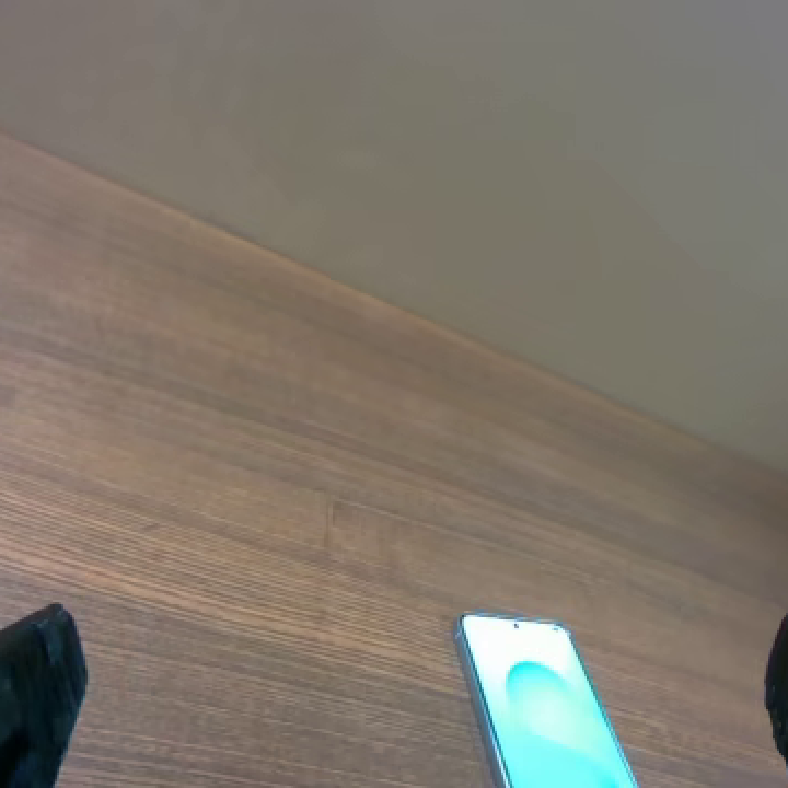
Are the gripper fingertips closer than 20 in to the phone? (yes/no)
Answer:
Yes.
